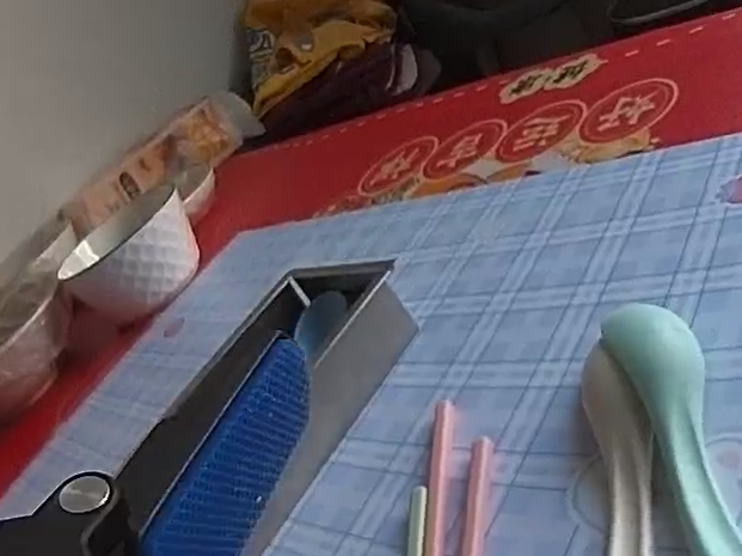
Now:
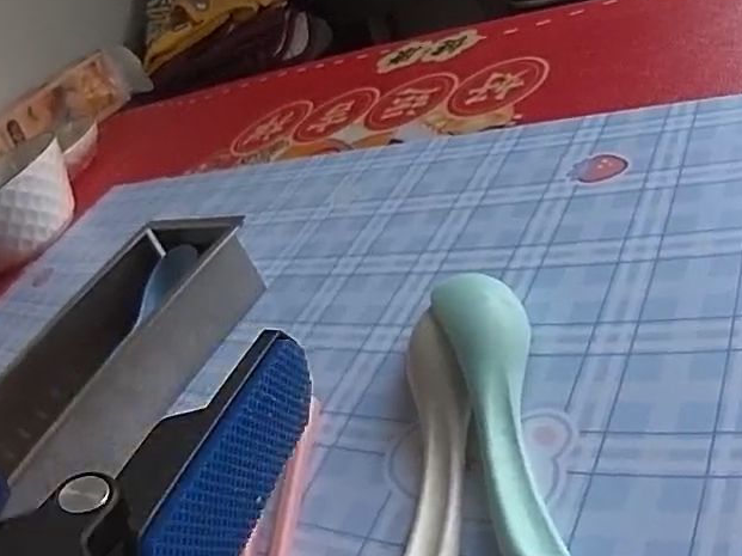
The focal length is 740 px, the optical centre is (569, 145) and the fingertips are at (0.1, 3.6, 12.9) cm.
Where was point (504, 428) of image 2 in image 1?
[691, 456]
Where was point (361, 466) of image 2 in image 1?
[543, 503]
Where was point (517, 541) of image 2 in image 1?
out of view
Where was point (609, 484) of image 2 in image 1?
out of view
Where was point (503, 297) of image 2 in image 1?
[673, 325]
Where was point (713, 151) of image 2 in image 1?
out of view
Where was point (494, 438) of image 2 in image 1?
[682, 466]
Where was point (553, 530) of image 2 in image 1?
out of view
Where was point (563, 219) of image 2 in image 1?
[719, 242]
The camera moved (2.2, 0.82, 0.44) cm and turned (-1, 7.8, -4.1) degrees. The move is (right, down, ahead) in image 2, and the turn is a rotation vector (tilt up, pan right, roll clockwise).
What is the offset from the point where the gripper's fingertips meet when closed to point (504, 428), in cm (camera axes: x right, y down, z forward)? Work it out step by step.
In image 1: (691, 456)
Lens distortion: too large to triangulate
Depth by eye: about 22.1 cm
Right of the camera: about -2.0 cm
Down from the camera: about 8.9 cm
Offset = (right, down, depth) - fingertips = (-2.0, 8.9, 22.1) - (0.1, 3.6, 12.9) = (-2.1, 5.3, 9.2) cm
If I closed now, would that point be between the fingertips? no
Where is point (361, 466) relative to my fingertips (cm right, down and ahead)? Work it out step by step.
In image 1: (543, 503)
Lens distortion: too large to triangulate
Depth by eye: about 23.4 cm
Right of the camera: about -7.3 cm
Down from the camera: about 11.2 cm
Offset = (right, down, depth) - fingertips = (-7.3, 11.2, 23.4) - (0.1, 3.6, 12.9) = (-7.4, 7.6, 10.5) cm
If I closed now, would that point be between the fingertips? no
